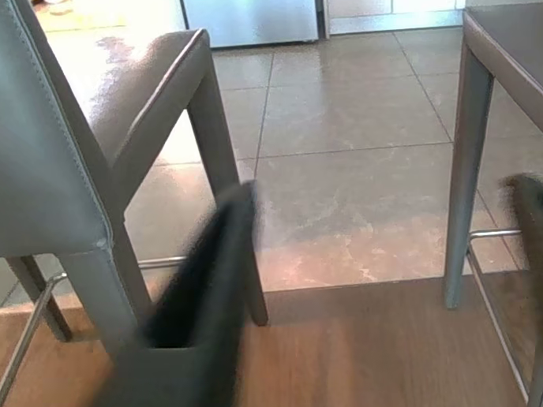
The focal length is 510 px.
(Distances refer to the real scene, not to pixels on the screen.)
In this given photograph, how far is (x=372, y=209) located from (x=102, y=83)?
84.9cm

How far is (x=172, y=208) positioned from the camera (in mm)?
1424

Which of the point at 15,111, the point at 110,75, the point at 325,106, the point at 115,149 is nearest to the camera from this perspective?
the point at 15,111

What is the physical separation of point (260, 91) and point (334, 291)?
1.176m

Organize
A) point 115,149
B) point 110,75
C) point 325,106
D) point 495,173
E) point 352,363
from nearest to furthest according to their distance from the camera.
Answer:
point 115,149, point 110,75, point 352,363, point 495,173, point 325,106

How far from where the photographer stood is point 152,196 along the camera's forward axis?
149.7 cm

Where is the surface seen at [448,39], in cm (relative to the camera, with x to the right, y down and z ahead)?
(82.5, -76.0, 226.7)

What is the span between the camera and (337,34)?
2.507m

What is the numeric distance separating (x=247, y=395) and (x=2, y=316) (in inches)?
23.06

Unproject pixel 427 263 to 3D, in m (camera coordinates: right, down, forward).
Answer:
(0.343, 0.133, 1.074)

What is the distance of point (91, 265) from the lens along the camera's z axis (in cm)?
39.1

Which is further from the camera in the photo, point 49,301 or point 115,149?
point 49,301

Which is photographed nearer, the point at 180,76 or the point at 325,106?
the point at 180,76

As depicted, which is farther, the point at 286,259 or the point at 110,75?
the point at 286,259

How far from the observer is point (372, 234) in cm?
119.1

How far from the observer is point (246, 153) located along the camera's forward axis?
163.9cm

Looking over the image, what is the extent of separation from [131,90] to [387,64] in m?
1.742

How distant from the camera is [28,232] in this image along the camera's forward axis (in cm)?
37.1

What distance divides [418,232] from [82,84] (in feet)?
2.757

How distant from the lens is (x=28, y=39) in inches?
11.84

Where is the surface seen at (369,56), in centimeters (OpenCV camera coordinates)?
(43.9, -64.6, 220.5)

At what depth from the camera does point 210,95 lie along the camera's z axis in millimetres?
729

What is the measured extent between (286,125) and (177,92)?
3.915 feet
